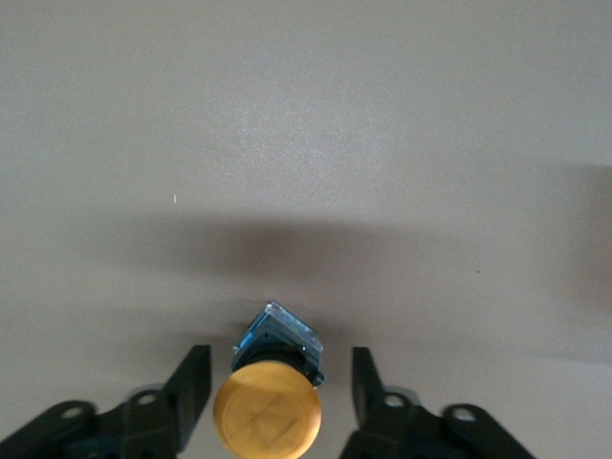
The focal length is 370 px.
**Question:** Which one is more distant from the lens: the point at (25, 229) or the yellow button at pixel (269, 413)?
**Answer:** It would be the point at (25, 229).

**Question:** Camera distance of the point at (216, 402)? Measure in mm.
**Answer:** About 129 millimetres.

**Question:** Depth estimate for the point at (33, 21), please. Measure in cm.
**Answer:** The point at (33, 21) sits about 18.7 centimetres away.

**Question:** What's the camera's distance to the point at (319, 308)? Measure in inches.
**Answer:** 8.1 inches or so.

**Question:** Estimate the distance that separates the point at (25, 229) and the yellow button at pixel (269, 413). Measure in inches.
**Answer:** It comes to 6.6 inches.

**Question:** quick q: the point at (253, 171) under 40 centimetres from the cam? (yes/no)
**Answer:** Yes

